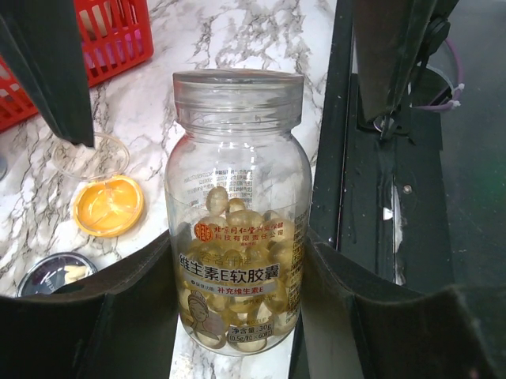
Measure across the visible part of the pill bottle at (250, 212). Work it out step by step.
Physical span ≈ 4.7 cm
Endpoints: (168, 212), (307, 212)
Apparent span = 307 - 168 = 139 px
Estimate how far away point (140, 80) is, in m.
0.450
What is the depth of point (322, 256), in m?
0.102
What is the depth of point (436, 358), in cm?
4.0
